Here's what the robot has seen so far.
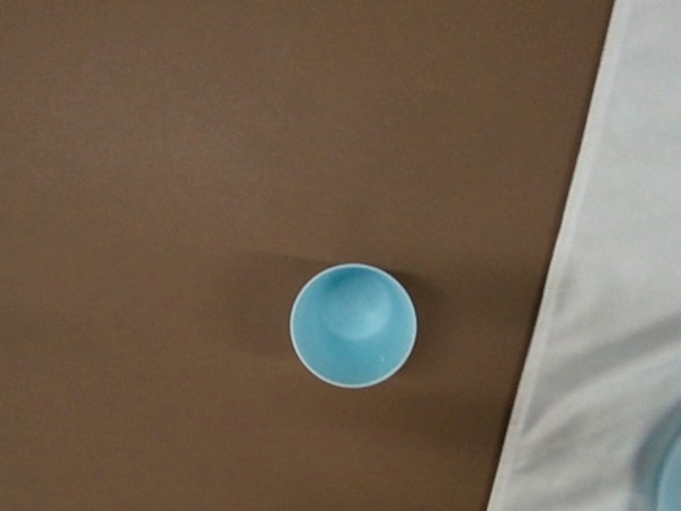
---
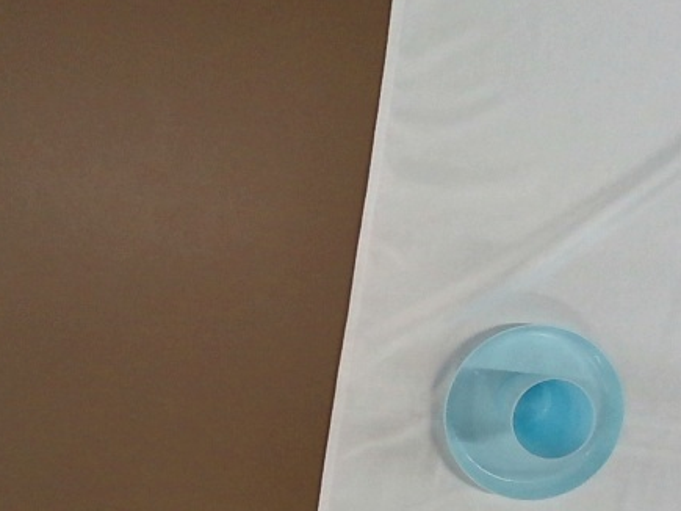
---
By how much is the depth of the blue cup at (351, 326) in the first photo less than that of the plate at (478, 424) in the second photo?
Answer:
19.2 centimetres
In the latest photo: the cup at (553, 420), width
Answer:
18.4 centimetres
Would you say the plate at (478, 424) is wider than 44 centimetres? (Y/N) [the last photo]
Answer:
N
